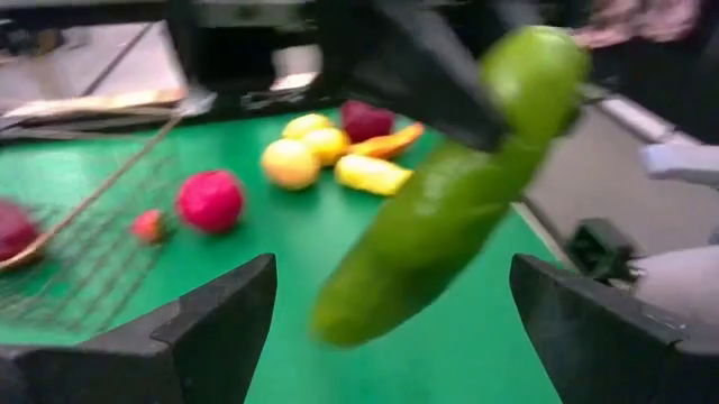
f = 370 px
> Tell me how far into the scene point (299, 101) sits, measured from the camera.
Approx. 65 centimetres
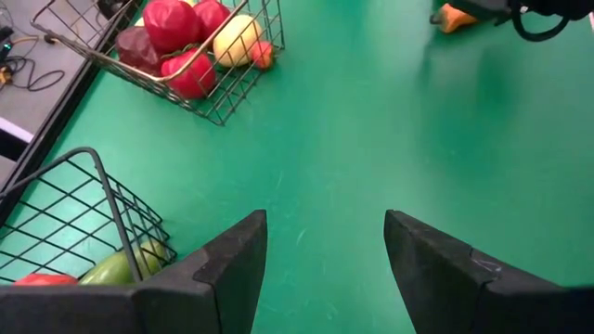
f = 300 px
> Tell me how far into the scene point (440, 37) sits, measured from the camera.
Approx. 41 centimetres
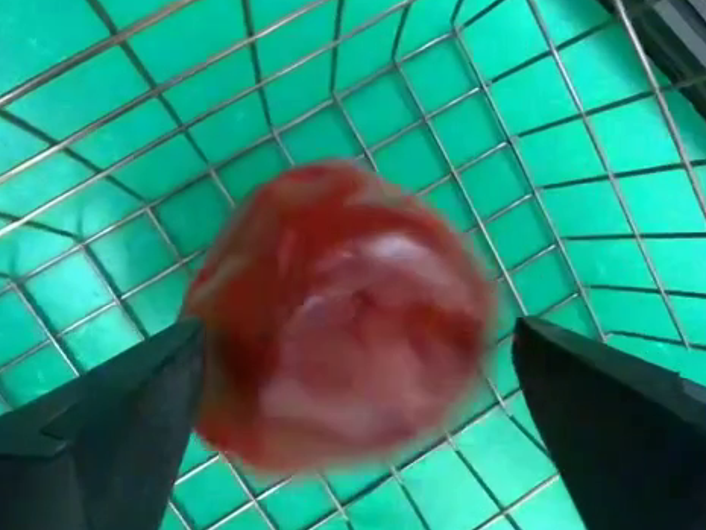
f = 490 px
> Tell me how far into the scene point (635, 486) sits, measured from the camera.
Approx. 7 centimetres
